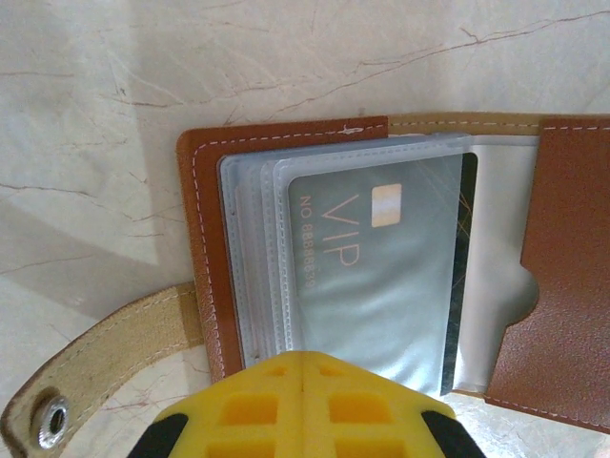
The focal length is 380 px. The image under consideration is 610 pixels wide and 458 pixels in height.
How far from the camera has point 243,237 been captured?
9.8 cm

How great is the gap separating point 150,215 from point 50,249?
1.00 inches

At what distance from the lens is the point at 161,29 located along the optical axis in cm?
8.4

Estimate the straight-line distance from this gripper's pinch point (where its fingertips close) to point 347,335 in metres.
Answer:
0.021

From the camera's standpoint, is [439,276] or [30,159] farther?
[439,276]

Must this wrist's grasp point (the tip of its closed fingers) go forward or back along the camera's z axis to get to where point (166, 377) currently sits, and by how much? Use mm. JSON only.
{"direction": "forward", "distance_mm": 22}

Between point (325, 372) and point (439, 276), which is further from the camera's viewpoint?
point (439, 276)

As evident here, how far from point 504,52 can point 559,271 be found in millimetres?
67

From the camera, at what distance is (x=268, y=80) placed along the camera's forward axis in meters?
0.095

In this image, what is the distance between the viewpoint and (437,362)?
0.407 ft

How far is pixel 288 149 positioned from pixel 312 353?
0.167 feet

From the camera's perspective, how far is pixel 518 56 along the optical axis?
0.114 metres

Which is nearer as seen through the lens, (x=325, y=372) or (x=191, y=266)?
(x=325, y=372)

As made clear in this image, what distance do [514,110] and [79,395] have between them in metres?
0.147

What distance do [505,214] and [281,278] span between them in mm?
70

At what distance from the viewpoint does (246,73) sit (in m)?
0.093

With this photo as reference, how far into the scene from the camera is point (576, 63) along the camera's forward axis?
120 millimetres

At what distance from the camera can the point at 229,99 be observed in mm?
94

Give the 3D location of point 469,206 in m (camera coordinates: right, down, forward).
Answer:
(0.049, -0.007, 0.107)

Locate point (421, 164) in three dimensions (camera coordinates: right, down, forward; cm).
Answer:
(3.2, -1.7, 9.8)

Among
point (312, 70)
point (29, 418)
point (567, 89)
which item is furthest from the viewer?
point (567, 89)

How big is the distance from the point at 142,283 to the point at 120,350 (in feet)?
0.059

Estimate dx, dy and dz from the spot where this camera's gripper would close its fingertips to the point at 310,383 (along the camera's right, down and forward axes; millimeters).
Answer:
(1, -5, -20)

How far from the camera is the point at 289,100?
0.322ft

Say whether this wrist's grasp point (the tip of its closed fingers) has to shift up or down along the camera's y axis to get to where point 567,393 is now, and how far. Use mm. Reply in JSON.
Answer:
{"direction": "down", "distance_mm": 19}

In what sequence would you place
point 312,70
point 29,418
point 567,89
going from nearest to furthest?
point 29,418 < point 312,70 < point 567,89

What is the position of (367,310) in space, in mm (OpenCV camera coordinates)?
(20, 23, 108)
